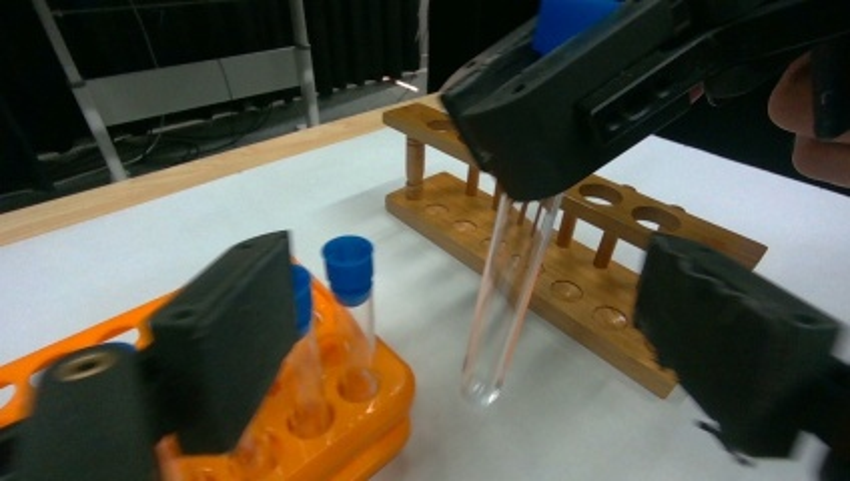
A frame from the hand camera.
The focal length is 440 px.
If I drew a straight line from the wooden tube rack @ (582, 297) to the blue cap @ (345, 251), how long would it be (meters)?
roughly 0.180 meters
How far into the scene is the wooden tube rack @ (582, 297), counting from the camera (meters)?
roughly 0.268 meters
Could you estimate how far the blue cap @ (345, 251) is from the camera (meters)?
roughly 0.140 meters
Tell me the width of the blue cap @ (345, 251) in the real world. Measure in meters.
roughly 0.014 meters
